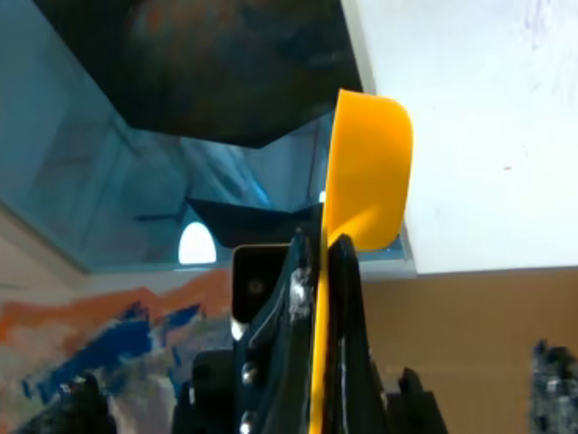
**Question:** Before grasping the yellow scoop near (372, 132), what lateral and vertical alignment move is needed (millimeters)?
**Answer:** right by 23 / up by 28

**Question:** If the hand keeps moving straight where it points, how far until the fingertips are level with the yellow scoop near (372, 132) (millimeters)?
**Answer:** 98

